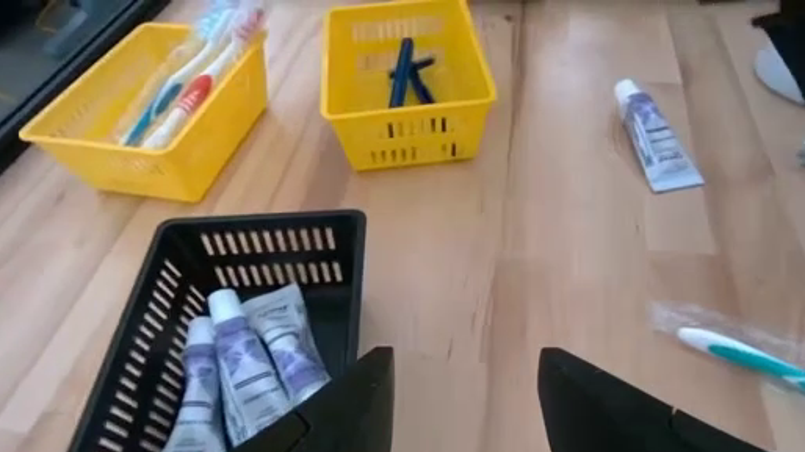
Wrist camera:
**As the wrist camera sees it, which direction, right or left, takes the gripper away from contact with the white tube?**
Left

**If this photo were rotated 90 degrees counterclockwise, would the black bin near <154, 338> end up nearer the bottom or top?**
Bottom

